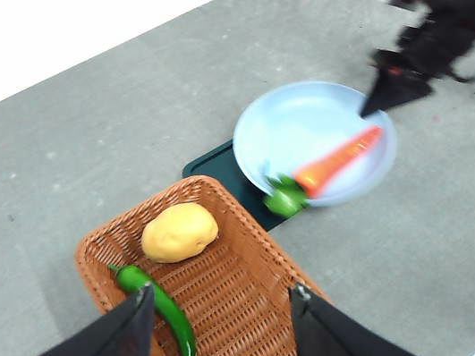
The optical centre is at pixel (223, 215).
> Suppose the camera sits at the origin with axes x right, y down, z forward. Where, in m, is the small green vegetable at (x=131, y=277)?
(-0.106, 0.072, 0.471)
> How would the fingertips need to move, in m along the camera axes x right, y down, z forward, to reach the carrot? Give x, y, z.
(0.124, -0.081, 0.412)
